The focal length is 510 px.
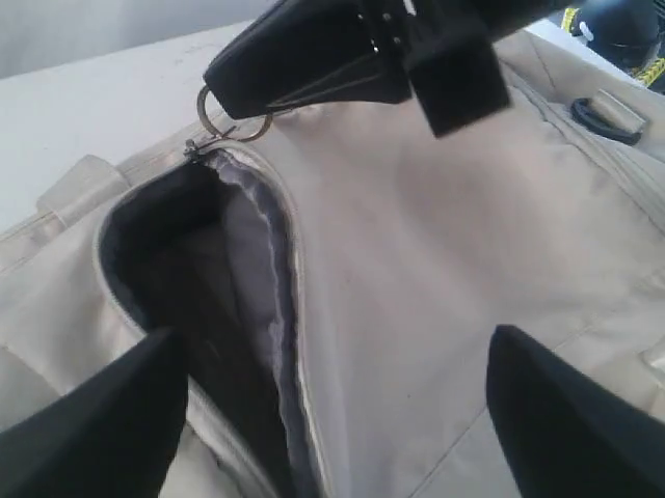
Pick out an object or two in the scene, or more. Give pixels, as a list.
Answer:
- zip ring [232,123]

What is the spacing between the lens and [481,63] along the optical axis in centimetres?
11.0

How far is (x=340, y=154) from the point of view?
338mm

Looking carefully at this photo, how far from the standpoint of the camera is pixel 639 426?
0.076 metres

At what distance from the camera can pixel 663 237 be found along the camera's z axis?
31.7cm

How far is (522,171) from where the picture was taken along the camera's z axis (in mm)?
352

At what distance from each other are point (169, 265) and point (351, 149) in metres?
0.137

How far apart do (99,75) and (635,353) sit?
1.762ft

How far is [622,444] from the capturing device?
7.1 cm

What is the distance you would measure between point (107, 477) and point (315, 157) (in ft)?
0.866

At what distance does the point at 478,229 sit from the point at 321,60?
0.229m

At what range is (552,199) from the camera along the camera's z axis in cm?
34.1

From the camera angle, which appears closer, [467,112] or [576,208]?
[467,112]

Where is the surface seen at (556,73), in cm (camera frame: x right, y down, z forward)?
(16.7, -11.4, 38.3)

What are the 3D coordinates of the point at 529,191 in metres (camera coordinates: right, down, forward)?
(0.134, -0.023, 0.348)

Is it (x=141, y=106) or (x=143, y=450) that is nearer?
(x=143, y=450)

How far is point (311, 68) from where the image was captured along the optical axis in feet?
0.501

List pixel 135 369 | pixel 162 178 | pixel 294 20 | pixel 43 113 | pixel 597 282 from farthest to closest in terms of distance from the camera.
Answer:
pixel 43 113
pixel 597 282
pixel 162 178
pixel 294 20
pixel 135 369
